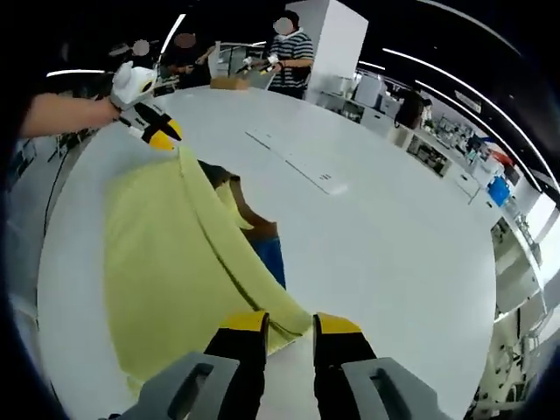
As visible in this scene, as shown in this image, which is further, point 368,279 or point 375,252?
point 375,252

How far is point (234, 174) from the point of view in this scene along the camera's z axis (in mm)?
277

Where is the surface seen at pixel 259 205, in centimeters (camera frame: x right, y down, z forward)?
(-3.6, -2.7, 24.8)

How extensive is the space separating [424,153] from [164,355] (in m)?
4.955

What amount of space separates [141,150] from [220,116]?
288mm

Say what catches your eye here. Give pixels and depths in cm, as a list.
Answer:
- garment (166, 262): 16.1 cm
- strip (297, 162): 34.7 cm

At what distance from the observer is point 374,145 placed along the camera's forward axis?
1.785ft

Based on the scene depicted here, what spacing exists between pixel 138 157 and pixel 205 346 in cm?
40.6

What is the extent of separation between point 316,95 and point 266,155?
2.572 meters

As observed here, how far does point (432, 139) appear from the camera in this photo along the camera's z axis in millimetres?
1633

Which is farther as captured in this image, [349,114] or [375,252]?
[349,114]

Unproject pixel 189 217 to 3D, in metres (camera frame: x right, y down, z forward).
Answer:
(-0.119, -0.009, 0.206)

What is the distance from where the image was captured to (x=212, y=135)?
392 millimetres

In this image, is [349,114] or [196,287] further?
[349,114]

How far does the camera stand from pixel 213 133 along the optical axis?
0.400 meters

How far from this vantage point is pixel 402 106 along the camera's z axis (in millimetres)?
1420

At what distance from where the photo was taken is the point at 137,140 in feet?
1.162

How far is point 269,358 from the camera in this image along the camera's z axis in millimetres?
127
